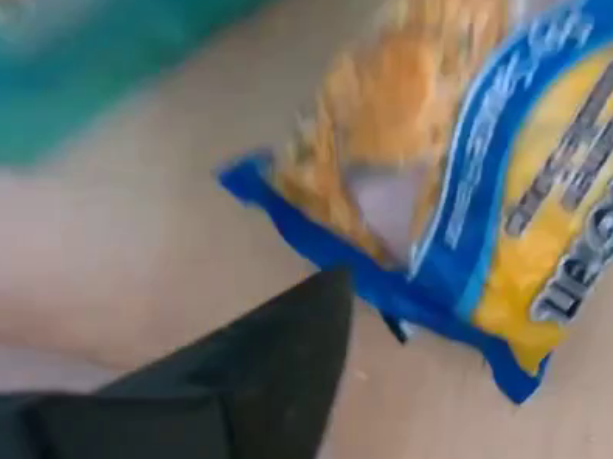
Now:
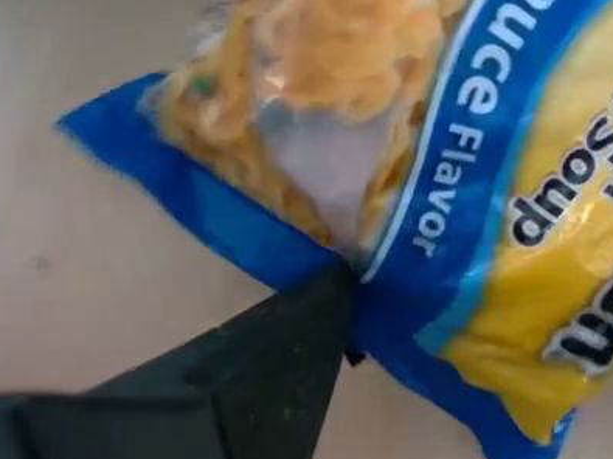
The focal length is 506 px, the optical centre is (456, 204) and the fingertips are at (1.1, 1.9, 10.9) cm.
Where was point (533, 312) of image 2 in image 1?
[521, 283]
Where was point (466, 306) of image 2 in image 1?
[479, 281]
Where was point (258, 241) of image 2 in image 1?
[339, 261]
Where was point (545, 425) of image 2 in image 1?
[534, 362]
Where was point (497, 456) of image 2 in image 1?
[504, 383]
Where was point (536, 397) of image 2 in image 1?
[528, 342]
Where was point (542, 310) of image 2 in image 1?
[527, 282]
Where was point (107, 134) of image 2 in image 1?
[243, 187]
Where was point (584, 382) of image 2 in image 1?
[559, 330]
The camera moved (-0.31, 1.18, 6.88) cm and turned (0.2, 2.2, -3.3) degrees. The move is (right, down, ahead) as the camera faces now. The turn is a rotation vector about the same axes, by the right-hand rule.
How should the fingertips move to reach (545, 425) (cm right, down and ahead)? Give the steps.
Match in image 1: (534, 362)
Lens distortion: small
With the camera's turn undone = (534, 362) rotated by (-0.2, -2.2, 3.3) degrees = (505, 367)
Shift in y = 367 − 425 = -58 px
Pixels from centre = 367 − 204 = 163 px
Depth = (focal length × move down − pixels from centre × move ahead) ÷ shift = (506 × 1.18 − 163 × 6.88) ÷ (-58) = (597.08 − 1121.44) ÷ (-58) = -524.36 ÷ (-58) = 9.0 cm
Right of the camera = (x − centre x) × depth ÷ focal length = (545 − 456) × 9.0 ÷ 506 = 1.6 cm
Down from the camera = (y − centre y) × depth ÷ focal length = (425 − 204) × 9.0 ÷ 506 = 3.9 cm
From the fingertips = (right, down, depth) − fingertips = (1.6, 3.9, 9.0) − (1.1, 1.9, 10.9) = (0.5, 2.0, -1.9) cm
Between the fingers? maybe
